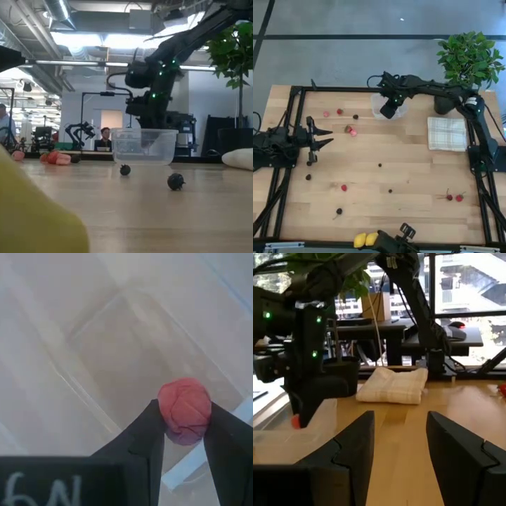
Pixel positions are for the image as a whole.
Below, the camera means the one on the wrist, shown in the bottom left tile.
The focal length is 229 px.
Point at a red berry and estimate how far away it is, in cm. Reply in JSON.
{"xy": [185, 408], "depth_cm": 9.5}
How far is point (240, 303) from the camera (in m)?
0.141
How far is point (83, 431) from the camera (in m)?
0.149
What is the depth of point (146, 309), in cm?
14.2
